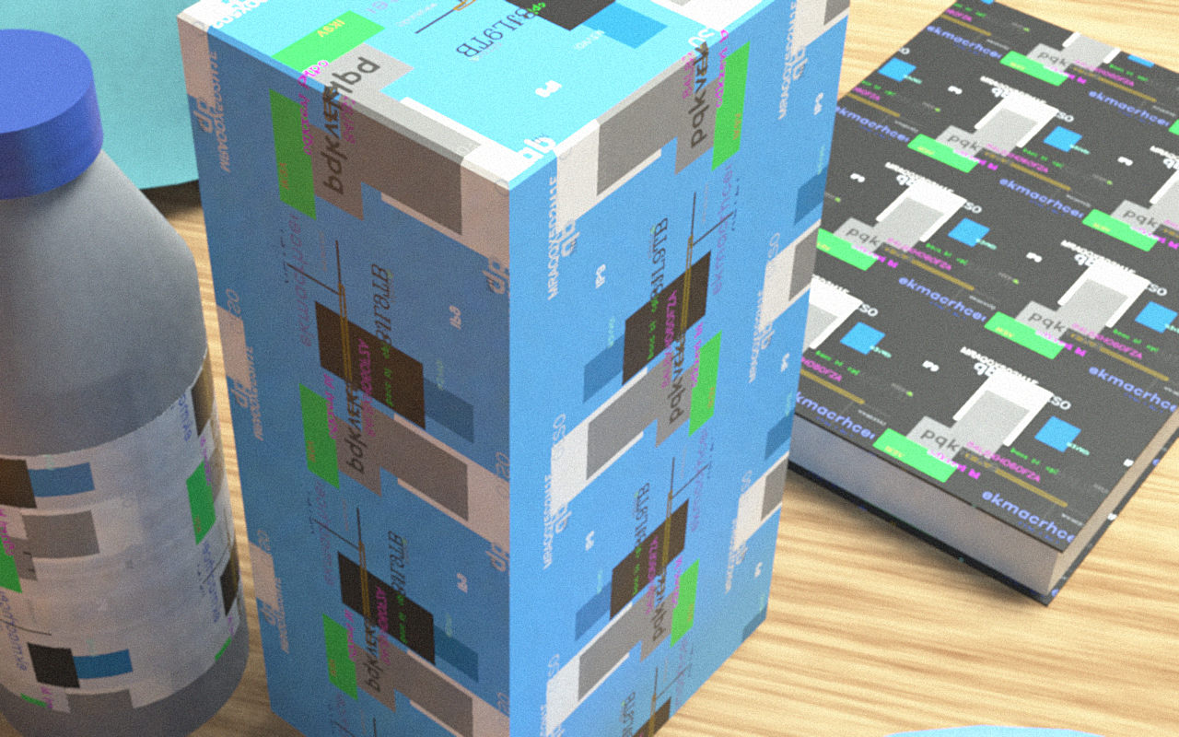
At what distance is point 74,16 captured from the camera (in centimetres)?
59.0

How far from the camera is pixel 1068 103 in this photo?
54.4cm

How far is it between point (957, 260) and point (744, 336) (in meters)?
0.159

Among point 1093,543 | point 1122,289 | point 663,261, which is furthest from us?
point 1122,289

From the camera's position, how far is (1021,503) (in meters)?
0.431

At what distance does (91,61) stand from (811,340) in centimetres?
24.0

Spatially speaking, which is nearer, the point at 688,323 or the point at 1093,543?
the point at 688,323

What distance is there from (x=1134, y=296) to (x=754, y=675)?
146 mm

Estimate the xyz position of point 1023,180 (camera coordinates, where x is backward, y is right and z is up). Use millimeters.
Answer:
(-518, 115, 50)

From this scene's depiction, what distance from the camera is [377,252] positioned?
0.291m

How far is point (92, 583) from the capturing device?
0.361 meters

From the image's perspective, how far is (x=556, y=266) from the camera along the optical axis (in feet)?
0.927

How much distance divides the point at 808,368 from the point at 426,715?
0.144m

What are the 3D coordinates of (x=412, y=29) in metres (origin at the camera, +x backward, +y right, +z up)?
(-0.289, -0.026, 0.050)

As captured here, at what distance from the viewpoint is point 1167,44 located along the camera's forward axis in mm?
602

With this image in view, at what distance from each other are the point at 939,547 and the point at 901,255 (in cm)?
8.5

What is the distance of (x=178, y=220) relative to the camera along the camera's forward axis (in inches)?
20.69

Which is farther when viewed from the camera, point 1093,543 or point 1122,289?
point 1122,289

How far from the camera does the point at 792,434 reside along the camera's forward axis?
45.8 centimetres

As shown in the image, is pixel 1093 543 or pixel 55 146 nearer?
pixel 55 146

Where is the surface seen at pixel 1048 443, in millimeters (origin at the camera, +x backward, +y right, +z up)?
(-445, 105, -17)

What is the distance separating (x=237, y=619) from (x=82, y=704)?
1.41 inches

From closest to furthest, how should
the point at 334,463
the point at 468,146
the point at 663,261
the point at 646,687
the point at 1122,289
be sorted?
1. the point at 468,146
2. the point at 663,261
3. the point at 334,463
4. the point at 646,687
5. the point at 1122,289
